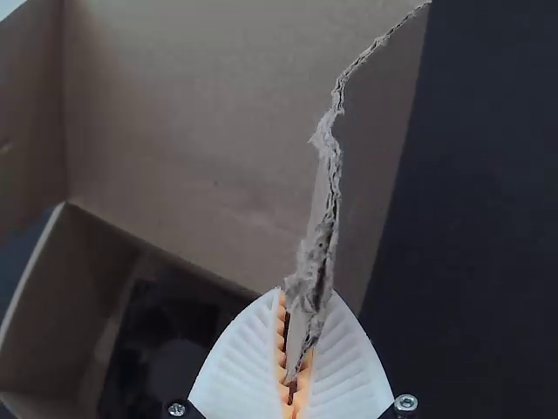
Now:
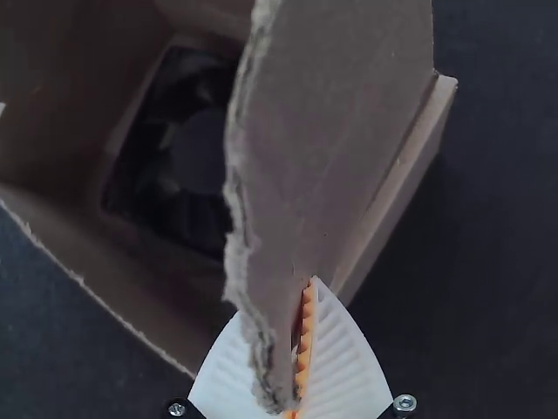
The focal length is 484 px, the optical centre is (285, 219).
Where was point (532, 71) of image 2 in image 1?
[443, 266]
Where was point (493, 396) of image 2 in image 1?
out of view
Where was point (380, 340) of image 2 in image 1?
out of view
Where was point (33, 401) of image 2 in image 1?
out of view
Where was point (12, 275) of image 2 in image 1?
out of view
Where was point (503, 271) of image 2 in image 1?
out of view
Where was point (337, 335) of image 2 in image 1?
moved
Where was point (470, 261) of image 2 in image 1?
out of view
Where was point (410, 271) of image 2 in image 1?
out of view
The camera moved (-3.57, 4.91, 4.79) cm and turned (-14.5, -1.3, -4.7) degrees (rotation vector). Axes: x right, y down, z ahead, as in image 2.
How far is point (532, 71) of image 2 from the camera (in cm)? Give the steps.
In image 1: (443, 266)
Lens distortion: too large to triangulate
Depth ≈ 21.8 cm
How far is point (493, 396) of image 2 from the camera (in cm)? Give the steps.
In image 1: out of view, so can't triangulate
Depth ≈ 19.9 cm
